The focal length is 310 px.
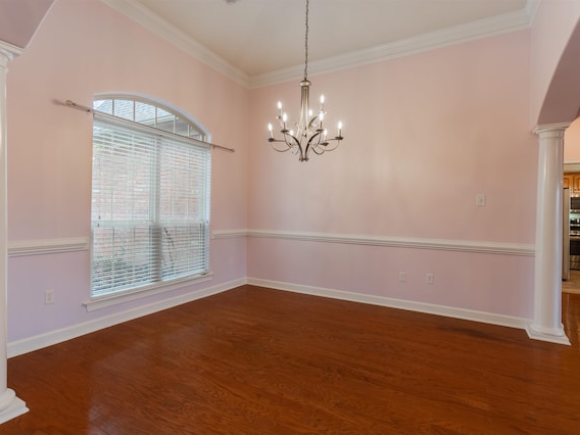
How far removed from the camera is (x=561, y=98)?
8.92 ft

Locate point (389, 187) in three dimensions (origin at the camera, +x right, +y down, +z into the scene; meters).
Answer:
(1.29, -0.39, 4.01)

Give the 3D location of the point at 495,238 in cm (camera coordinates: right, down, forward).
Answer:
(230, 23, 350)

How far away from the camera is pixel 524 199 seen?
336cm

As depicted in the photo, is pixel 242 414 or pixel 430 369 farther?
pixel 430 369

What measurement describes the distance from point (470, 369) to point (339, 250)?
7.04 ft

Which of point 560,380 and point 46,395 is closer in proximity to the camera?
point 46,395

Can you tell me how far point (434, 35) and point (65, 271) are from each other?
4.70 meters

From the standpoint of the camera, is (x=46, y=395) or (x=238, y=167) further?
(x=238, y=167)

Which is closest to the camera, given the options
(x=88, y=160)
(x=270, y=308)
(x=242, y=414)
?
(x=242, y=414)

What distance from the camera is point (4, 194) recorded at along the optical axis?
176cm

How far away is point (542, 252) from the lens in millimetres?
3136

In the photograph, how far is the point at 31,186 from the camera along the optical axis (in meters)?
2.50

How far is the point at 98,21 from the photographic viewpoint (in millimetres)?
2937

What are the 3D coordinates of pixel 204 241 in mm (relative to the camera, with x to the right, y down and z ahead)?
(-1216, 341, 4327)

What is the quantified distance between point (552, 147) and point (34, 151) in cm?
476

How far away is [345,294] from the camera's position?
4290 millimetres

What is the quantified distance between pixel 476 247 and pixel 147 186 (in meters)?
3.83

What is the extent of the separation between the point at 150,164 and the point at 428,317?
3708 millimetres

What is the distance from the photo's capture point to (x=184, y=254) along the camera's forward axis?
403 cm

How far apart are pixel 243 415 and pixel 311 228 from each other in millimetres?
2952

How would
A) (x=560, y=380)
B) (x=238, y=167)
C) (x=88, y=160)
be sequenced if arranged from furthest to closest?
(x=238, y=167)
(x=88, y=160)
(x=560, y=380)

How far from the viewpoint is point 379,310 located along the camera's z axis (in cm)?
385
